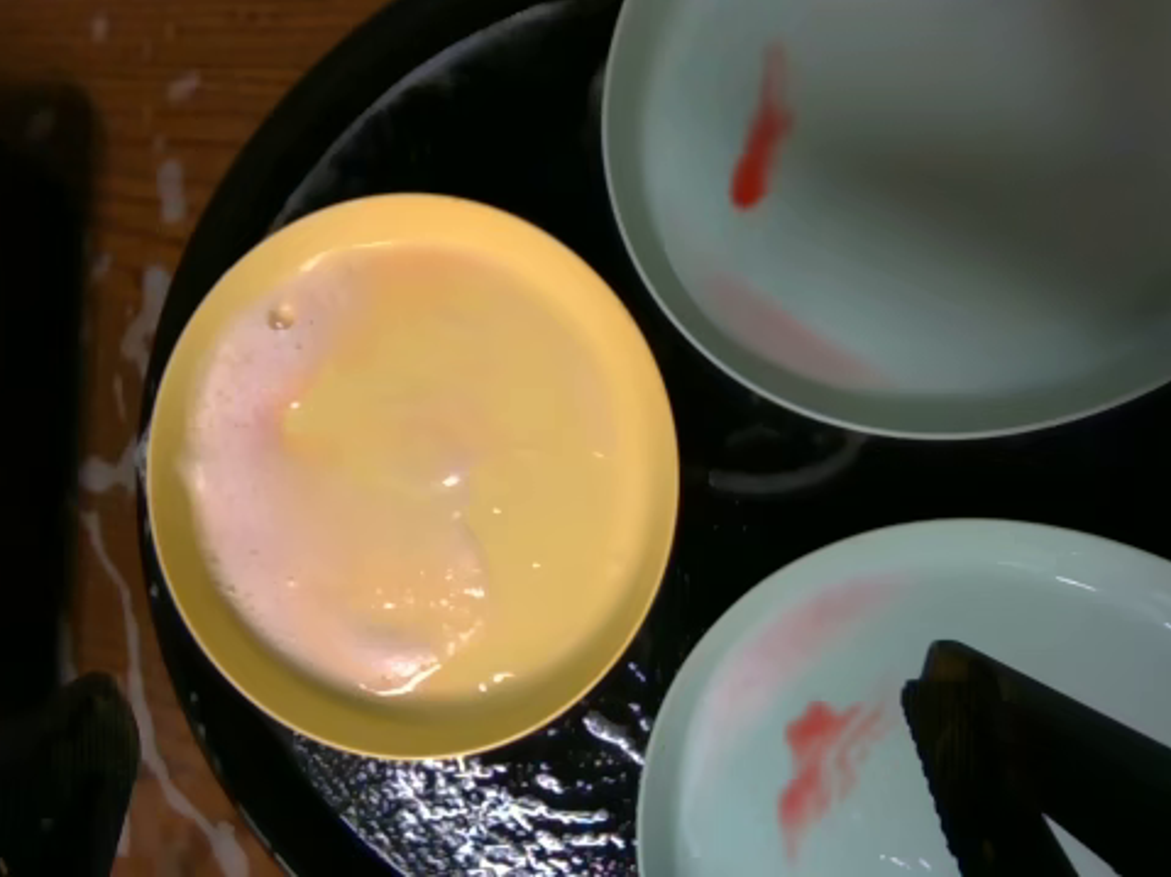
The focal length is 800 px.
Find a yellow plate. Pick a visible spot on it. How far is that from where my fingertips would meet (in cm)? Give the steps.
Where the fingertips would meet: pixel (499, 724), depth ≈ 9.5 cm
Yellow plate: pixel (387, 729), depth ≈ 26.6 cm
Forward = object depth − fingertip depth = 26.6 − 9.5 = 17.1 cm
Right of the fingertips ≈ -3.8 cm
Down from the fingertips ≈ 6.4 cm
Distance = √(forward² + right² + down²) = √(17.1² + (-3.8)² + 6.4²) = 18.6 cm
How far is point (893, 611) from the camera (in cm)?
22.7
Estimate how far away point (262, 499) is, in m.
0.287
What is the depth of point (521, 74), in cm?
26.6
